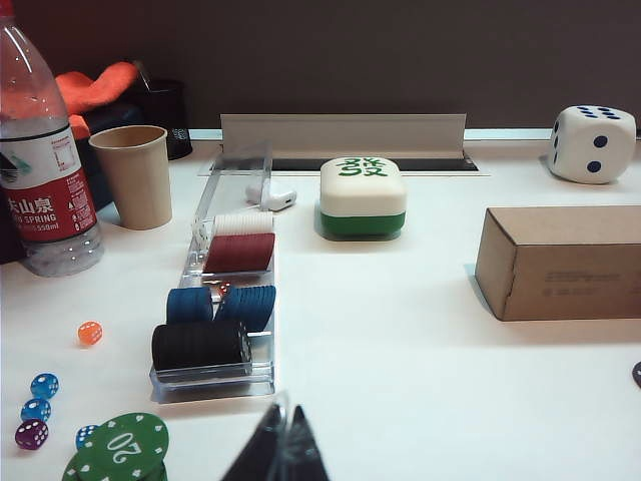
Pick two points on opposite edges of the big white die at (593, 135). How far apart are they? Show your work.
True span ≈ 9.9 cm
Edges: (586, 182), (598, 106)
Span in the image = √((598 - 586)² + (182 - 106)²) = 77 px
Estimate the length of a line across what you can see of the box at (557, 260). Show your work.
True span ≈ 9.0 cm
Edges: (557, 206), (559, 319)
Span in the image = √((559 - 557)² + (319 - 206)²) = 113 px
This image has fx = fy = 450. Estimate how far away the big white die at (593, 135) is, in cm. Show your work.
Distance = focal length · true span / span in the image = 450 · 9.9 / 77 = 57.9 cm
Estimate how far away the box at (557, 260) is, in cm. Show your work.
Distance = focal length · true span / span in the image = 450 · 9.0 / 113 = 35.8 cm
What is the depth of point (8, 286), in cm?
39.7
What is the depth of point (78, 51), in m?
0.67
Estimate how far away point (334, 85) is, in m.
0.69
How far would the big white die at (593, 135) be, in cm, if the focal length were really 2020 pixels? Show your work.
Distance = focal length · true span / span in the image = 2020 · 9.9 / 77 = 259.7 cm
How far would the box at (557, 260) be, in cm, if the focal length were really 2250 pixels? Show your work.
Distance = focal length · true span / span in the image = 2250 · 9.0 / 113 = 179.2 cm
